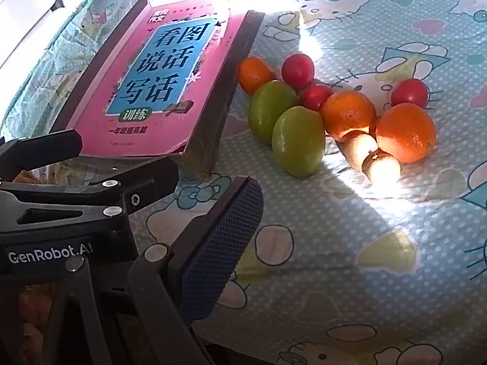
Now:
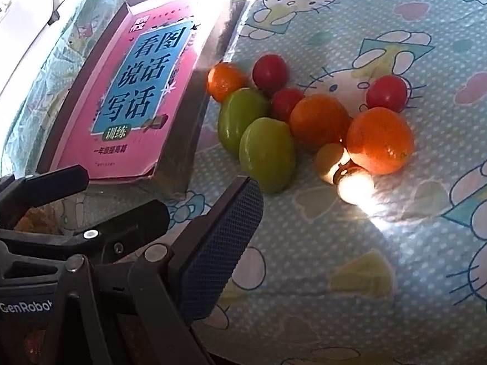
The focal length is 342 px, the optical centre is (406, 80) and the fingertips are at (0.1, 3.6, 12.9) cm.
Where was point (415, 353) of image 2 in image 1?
[429, 330]
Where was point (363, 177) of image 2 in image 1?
[392, 162]
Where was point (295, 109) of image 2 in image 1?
[326, 102]
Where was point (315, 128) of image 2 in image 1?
[346, 119]
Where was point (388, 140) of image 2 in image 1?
[416, 131]
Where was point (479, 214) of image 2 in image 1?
out of view
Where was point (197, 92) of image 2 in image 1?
[224, 83]
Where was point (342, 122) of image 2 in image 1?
[371, 115]
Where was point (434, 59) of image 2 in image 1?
[450, 69]
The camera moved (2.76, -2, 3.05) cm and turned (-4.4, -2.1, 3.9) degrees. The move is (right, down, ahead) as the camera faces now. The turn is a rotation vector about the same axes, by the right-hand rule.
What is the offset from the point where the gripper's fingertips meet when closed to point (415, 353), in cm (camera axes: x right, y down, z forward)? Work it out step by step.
Same point in image 1: (429, 330)
Lens distortion: too large to triangulate
Depth ≈ 16.0 cm
Right of the camera ≈ 0.6 cm
Down from the camera ≈ 16.8 cm
From the fingertips = (right, down, depth) − fingertips = (0.6, 16.8, 16.0) − (0.1, 3.6, 12.9) = (0.5, 13.2, 3.1) cm
Would closing now pinch that exact spot? no
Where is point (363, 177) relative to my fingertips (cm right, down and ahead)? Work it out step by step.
Same point in image 1: (392, 162)
Lens distortion: small
With the camera's turn undone = (392, 162) rotated by (4.4, 2.1, -3.9) degrees = (409, 135)
Parallax in x = 409 − 363 = 46 px
Pixels from centre = 409 − 406 = 3 px
Depth = (focal length × move right − pixels from centre × move ahead) / parallax = (342 × 2.76 − 3 × 3.05) / 46 = (943.92 − 9.15) / 46 = 934.77 / 46 = 20.3 cm
Right of the camera ≈ -2.7 cm
Down from the camera ≈ 6.0 cm
From the fingertips = (right, down, depth) − fingertips = (-2.7, 6.0, 20.3) − (0.1, 3.6, 12.9) = (-2.8, 2.4, 7.4) cm
Would closing now pinch that exact spot? no
